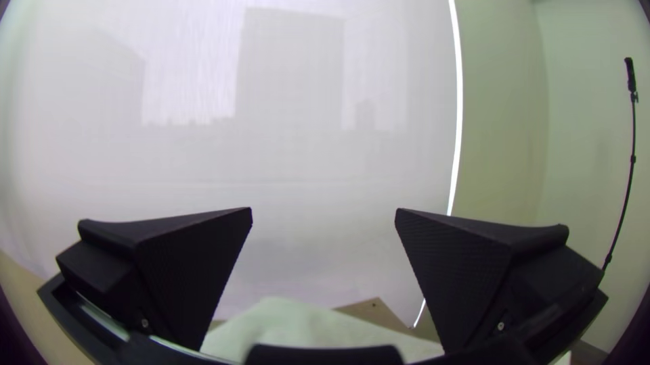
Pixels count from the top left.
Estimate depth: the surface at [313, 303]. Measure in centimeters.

47.3

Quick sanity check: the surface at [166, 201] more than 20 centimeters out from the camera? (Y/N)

Y

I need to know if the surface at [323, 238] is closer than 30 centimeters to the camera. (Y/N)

N

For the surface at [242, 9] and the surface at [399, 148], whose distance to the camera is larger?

surface at [399, 148]

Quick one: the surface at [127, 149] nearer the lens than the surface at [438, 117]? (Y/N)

Y

